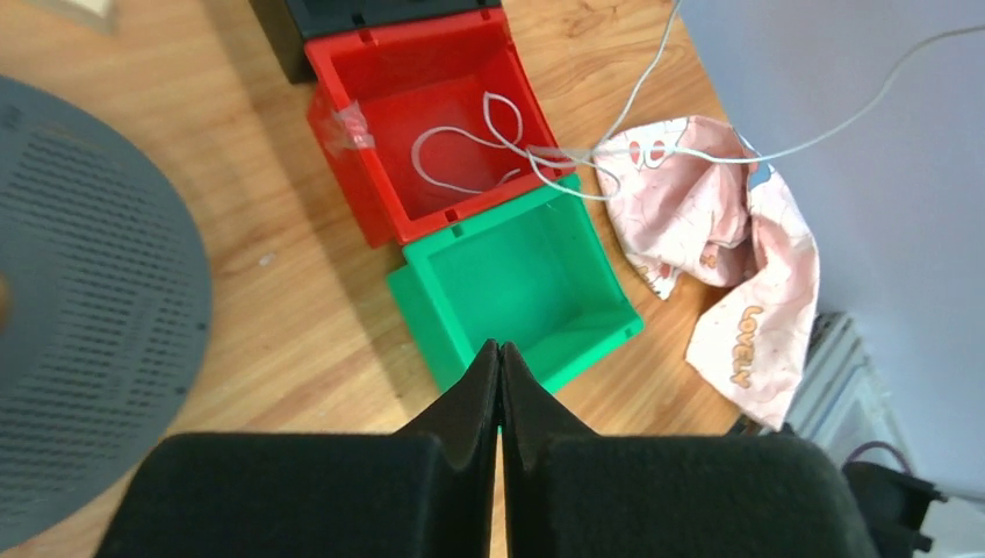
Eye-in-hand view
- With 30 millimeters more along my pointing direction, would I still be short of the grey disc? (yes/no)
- Yes
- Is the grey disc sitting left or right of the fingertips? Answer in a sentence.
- Horizontally, the grey disc is offset from the gripper to the left.
